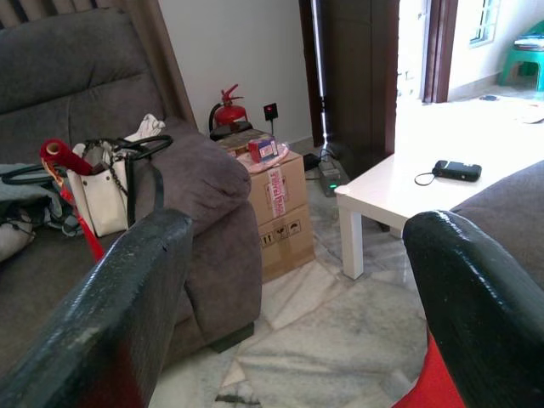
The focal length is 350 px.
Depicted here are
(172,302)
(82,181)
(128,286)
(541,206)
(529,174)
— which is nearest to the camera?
(128,286)

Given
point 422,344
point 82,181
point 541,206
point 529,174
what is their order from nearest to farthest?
point 541,206
point 529,174
point 82,181
point 422,344

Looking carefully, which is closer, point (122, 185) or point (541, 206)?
point (541, 206)

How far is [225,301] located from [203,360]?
0.780 feet

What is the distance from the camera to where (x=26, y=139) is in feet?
3.19

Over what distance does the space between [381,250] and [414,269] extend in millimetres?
1231

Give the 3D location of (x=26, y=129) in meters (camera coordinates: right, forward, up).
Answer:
(-0.702, 0.978, 0.215)

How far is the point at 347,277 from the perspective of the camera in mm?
1176

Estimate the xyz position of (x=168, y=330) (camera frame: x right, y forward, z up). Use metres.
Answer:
(-0.025, 0.083, -0.030)

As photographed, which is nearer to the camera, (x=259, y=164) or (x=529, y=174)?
(x=529, y=174)

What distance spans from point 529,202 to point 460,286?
534 millimetres

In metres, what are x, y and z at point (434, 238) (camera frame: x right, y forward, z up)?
(0.041, 0.085, -0.008)

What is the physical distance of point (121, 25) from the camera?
3.509 feet

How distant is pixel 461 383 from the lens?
0.08 metres

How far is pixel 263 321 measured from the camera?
3.550 ft

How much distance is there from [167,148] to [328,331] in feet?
2.29

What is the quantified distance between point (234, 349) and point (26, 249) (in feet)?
1.99

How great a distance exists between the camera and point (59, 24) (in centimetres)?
98.8

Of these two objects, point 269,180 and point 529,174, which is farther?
point 269,180

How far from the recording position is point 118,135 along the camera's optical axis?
1.04 meters

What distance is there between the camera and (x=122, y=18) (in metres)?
1.08

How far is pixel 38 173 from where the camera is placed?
85.0cm

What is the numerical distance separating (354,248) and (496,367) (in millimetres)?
1049
